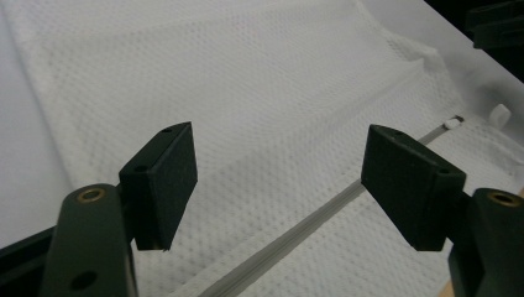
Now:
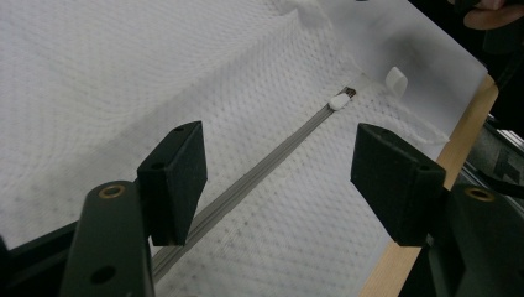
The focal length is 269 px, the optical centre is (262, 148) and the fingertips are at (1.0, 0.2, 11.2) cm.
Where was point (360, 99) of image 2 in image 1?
[467, 125]
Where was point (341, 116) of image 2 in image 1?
[454, 134]
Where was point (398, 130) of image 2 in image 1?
[499, 151]
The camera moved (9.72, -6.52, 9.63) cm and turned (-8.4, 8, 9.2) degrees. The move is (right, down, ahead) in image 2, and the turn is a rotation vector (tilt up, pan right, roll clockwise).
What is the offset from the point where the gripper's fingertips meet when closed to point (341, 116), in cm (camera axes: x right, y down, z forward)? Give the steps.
In image 1: (454, 134)
Lens distortion: small
With the camera's turn undone = (454, 134) rotated by (8.4, -8, -9.2) degrees = (399, 71)
Parallax in x = 399 - 341 = 58 px
Pixels from centre = 399 - 262 = 137 px
Depth = (focal length * move right - pixels from centre * move ahead) / parallax = (269 * 9.72 - 137 * 9.63) / 58 = (2614.68 - 1319.31) / 58 = 1295.37 / 58 = 22.3 cm
Right of the camera = (x - centre x) * depth / focal length = (341 - 262) * 22.3 / 269 = 6.5 cm
Down from the camera = (y - centre y) * depth / focal length = (116 - 148) * 22.3 / 269 = -2.7 cm
Offset = (right, down, depth) - fingertips = (6.5, -2.7, 22.3) - (1.0, 0.2, 11.2) = (5.5, -2.9, 11.1) cm
If I closed now, would that point be between the fingertips? no
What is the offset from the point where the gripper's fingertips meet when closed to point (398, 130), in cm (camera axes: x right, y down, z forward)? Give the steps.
In image 1: (499, 151)
Lens distortion: small
With the camera's turn undone = (499, 151) rotated by (8.4, -8, -9.2) degrees = (438, 81)
Parallax in y = 81 - 130 = -49 px
Pixels from centre = 81 - 148 = -67 px
Depth = (focal length * move down - pixels from centre * move ahead) / parallax = (269 * (-6.52) - (-67) * 9.63) / (-49) = (-1753.88 - (-645.21)) / (-49) = -1108.67 / (-49) = 22.6 cm
Right of the camera = (x - centre x) * depth / focal length = (398 - 262) * 22.6 / 269 = 11.4 cm
Down from the camera = (y - centre y) * depth / focal length = (130 - 148) * 22.6 / 269 = -1.5 cm
Offset = (right, down, depth) - fingertips = (11.4, -1.5, 22.6) - (1.0, 0.2, 11.2) = (10.4, -1.7, 11.4) cm
If I closed now, would that point be between the fingertips? no
